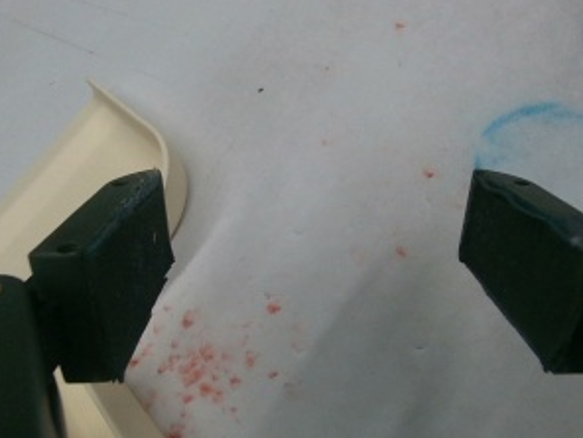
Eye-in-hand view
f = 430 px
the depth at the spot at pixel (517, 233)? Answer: 0.080 meters.
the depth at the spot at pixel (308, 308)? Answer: 0.139 meters.
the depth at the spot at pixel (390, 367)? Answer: 0.123 meters.
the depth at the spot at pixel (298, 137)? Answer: 0.170 meters.
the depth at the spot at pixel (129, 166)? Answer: 0.192 meters.
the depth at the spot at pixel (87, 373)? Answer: 0.078 meters.
